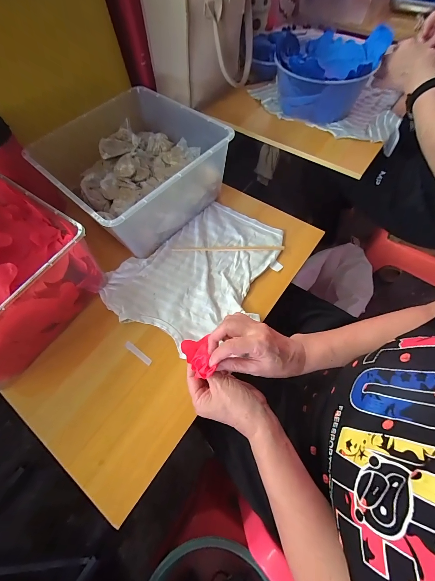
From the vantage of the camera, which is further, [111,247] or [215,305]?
[111,247]

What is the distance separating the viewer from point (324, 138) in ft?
1.957

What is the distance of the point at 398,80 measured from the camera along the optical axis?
563 millimetres

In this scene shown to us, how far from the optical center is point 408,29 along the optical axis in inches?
38.25

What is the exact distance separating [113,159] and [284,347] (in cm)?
53.9

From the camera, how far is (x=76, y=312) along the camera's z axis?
45.7 centimetres

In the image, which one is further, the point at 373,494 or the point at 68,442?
the point at 68,442

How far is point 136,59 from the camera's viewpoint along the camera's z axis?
63.7 centimetres

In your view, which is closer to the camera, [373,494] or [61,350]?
[373,494]

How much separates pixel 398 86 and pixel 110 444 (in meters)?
0.920

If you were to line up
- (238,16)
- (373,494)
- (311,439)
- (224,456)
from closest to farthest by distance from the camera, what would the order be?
(373,494)
(311,439)
(224,456)
(238,16)

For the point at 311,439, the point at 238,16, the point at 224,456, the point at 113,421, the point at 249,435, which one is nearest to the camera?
the point at 249,435

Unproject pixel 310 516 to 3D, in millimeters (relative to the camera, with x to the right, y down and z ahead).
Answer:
(94, 230, 256)

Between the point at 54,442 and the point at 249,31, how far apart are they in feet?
3.026

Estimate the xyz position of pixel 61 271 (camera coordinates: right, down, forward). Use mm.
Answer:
(-262, -32, 423)

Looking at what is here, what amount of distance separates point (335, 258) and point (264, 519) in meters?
0.723

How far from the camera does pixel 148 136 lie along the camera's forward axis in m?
0.600

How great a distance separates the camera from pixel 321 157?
1.876ft

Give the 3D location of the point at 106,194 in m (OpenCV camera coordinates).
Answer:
(-0.240, -0.208, 0.544)

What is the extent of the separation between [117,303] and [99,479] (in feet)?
0.873

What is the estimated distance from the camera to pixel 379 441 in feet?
0.699

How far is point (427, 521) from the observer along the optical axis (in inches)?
5.96

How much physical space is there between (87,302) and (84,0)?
2.140 feet
